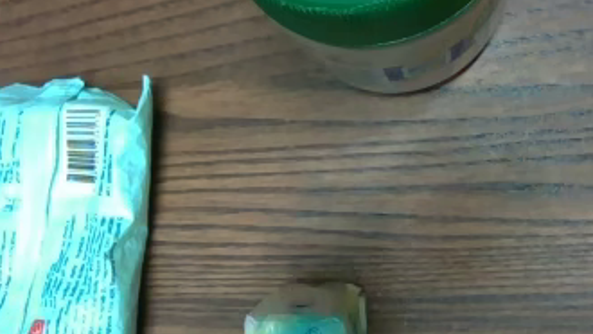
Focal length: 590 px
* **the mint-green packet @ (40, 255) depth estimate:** 19.4 cm
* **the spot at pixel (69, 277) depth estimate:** 18.8 cm
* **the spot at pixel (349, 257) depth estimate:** 18.8 cm
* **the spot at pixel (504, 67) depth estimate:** 17.8 cm
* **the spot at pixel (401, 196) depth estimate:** 18.5 cm
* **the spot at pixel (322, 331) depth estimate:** 13.9 cm
